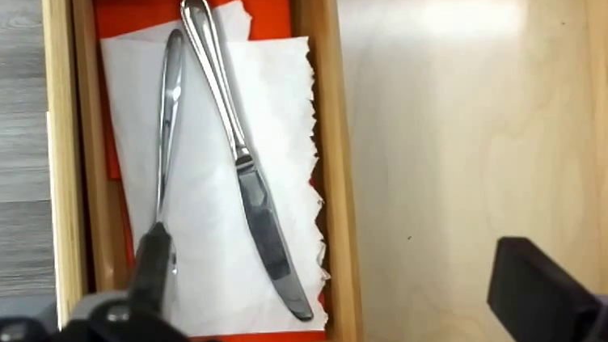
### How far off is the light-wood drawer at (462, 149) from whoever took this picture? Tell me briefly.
Around 443 mm.

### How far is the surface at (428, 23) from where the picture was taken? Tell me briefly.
About 442 mm.

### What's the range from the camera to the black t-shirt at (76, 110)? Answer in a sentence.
This photo doesn't show any black t-shirt.

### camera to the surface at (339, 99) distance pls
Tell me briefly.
Estimated at 360 mm.

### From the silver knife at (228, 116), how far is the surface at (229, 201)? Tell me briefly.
roughly 56 mm

